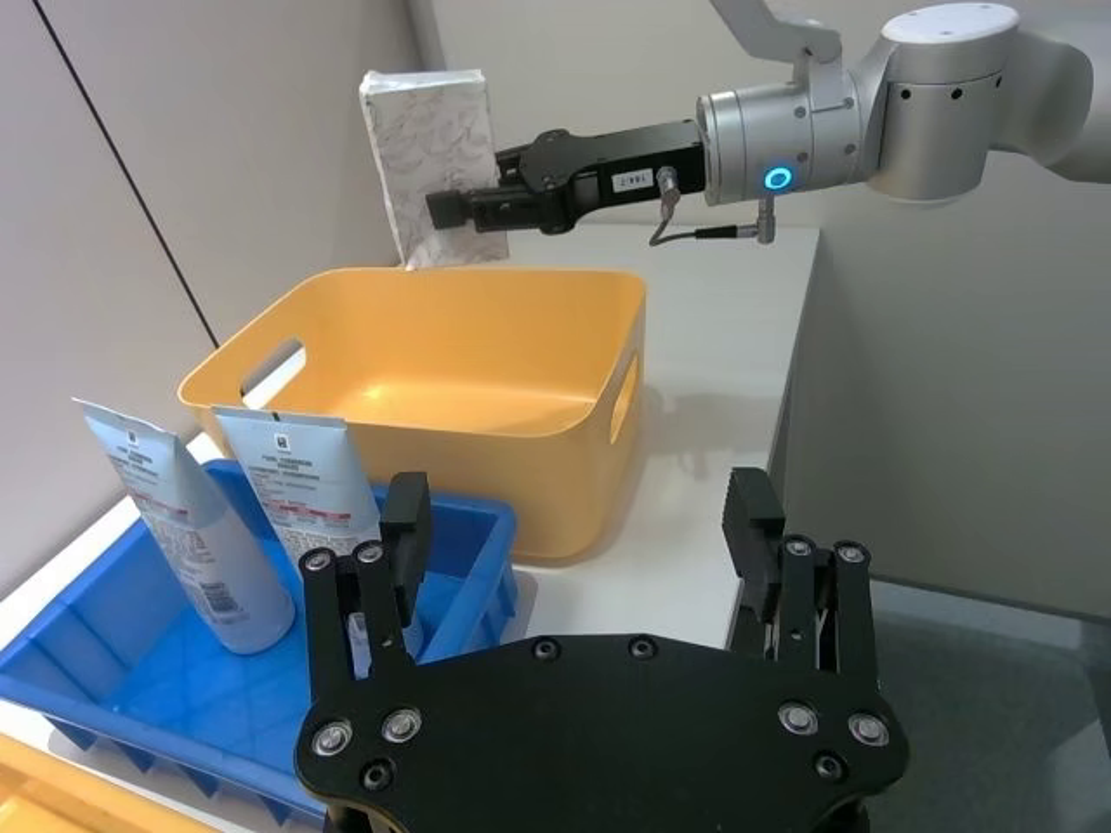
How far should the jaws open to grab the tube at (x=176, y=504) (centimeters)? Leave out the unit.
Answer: 4.3
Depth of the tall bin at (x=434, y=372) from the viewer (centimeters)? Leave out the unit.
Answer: 59.5
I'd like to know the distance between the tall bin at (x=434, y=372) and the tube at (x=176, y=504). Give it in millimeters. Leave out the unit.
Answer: 283
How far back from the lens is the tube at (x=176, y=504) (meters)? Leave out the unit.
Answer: 0.338
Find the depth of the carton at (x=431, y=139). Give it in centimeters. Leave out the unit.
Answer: 34.9
